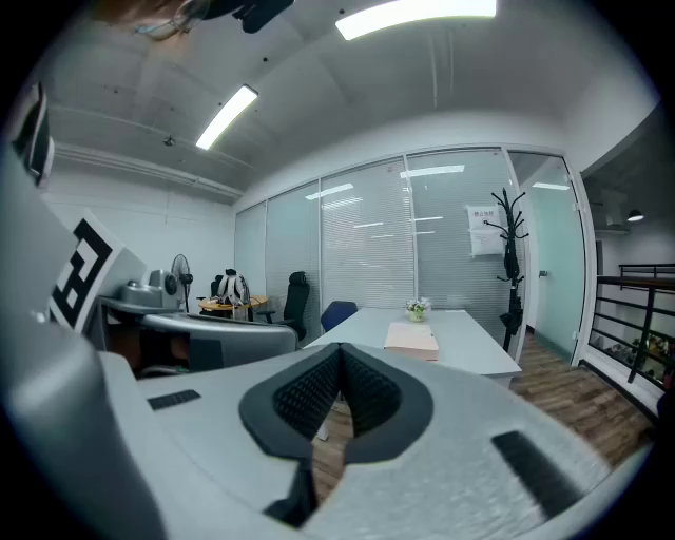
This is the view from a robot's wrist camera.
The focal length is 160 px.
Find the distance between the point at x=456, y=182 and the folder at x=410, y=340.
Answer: 1.5 metres
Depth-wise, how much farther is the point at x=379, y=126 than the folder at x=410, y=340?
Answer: 0.9 metres
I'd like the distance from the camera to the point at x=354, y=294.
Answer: 1.7 metres
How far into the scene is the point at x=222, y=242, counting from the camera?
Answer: 2.8 metres
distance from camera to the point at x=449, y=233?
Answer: 1.3 metres
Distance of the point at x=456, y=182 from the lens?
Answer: 1.2 metres
